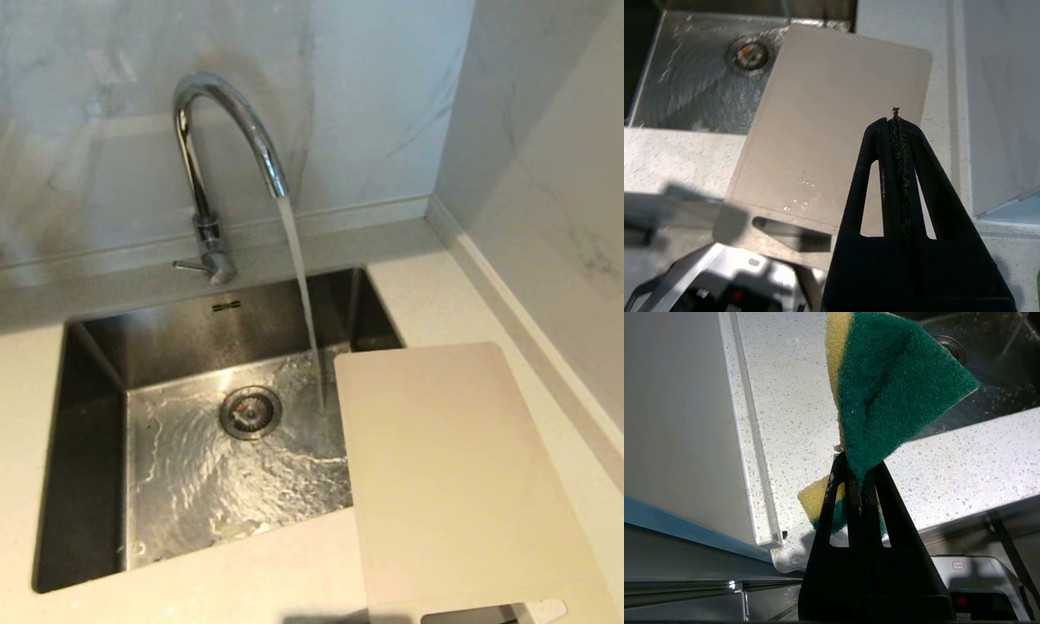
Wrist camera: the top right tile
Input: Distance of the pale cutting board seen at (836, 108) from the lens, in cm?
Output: Roughly 55 cm.
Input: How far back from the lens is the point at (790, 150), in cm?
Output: Roughly 53 cm.
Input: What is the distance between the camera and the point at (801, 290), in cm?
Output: Roughly 103 cm.
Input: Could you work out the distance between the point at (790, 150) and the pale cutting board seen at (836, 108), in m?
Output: Roughly 0.09 m.
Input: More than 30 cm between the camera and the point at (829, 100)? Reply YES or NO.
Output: YES.
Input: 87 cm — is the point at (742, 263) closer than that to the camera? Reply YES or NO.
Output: NO.
